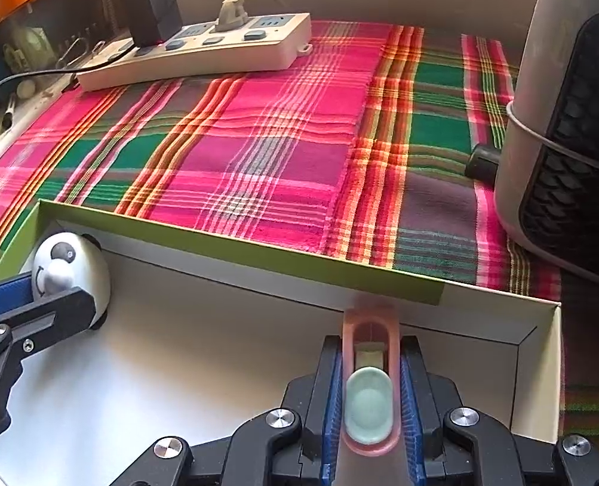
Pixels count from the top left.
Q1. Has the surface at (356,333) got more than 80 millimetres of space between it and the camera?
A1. yes

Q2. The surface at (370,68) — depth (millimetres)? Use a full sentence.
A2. The camera is separated from the surface at (370,68) by 254 millimetres.

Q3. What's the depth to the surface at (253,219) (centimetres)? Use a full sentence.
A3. The camera is separated from the surface at (253,219) by 17.5 centimetres.

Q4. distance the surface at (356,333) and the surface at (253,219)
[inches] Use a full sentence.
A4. The actual distance between the surface at (356,333) and the surface at (253,219) is close to 3.3 inches.

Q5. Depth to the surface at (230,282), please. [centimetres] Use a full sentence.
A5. The camera is separated from the surface at (230,282) by 14.7 centimetres.

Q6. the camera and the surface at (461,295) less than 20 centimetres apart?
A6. yes

